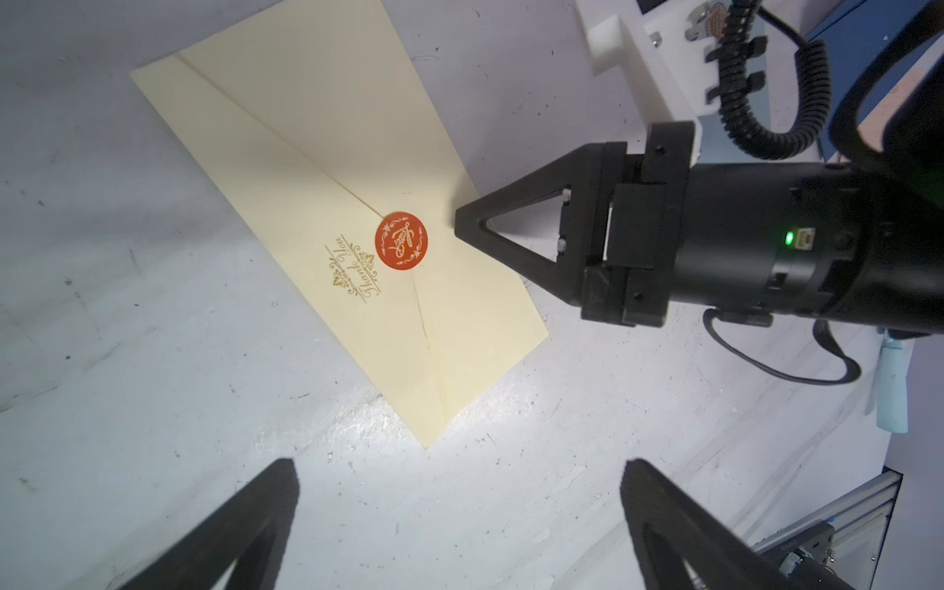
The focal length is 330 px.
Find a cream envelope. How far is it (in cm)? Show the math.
Position in the image: (296, 105)
Endpoints: (277, 261), (444, 129)
Apparent size = sqrt((444 - 277)^2 + (261 - 129)^2) = 213 px
Actual size: about 10.9 cm
Distance from the camera = focal length * actual size / apparent size = 330 * 10.9 / 213 = 16.9 cm
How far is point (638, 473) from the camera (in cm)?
8.9
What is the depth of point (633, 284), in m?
0.118
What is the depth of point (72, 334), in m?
0.144
